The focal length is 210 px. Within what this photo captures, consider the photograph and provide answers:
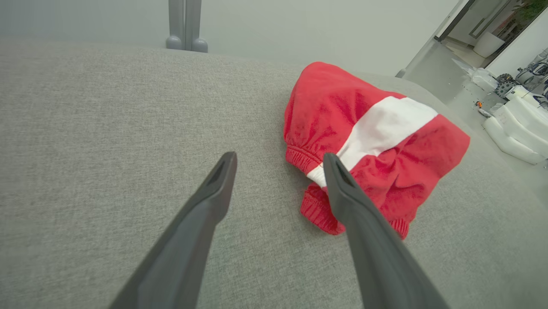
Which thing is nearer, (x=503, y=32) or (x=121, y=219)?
(x=121, y=219)

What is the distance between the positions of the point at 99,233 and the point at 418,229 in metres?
0.268

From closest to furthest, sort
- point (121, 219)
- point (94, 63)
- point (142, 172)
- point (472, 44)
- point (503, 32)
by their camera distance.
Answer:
point (121, 219)
point (142, 172)
point (94, 63)
point (503, 32)
point (472, 44)

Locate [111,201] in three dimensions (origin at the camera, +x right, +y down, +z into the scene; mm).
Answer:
(-109, 36, 137)

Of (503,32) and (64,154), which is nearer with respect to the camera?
(64,154)

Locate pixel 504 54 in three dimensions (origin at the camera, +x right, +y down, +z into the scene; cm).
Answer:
(327.0, -133.2, 278.4)

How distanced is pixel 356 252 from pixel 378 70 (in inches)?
41.89

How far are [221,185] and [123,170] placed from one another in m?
0.113

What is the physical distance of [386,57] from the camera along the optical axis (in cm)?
90.3

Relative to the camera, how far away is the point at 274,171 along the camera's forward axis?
0.193 meters

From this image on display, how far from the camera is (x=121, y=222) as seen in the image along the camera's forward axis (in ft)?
0.432

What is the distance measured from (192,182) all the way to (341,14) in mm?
733

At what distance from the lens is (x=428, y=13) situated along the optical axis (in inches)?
31.12

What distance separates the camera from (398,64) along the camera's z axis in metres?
0.973

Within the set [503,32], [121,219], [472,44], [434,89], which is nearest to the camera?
[121,219]

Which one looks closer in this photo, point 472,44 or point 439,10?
point 439,10

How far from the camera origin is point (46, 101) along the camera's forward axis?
16.8 centimetres

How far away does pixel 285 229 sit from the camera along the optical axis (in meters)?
0.163

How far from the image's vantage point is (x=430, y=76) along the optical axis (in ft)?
6.801

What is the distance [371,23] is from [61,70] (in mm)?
855

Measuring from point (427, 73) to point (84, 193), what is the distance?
2721 millimetres

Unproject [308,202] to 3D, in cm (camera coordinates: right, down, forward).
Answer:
(2.7, 4.2, 16.4)

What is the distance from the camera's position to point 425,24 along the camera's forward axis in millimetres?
829
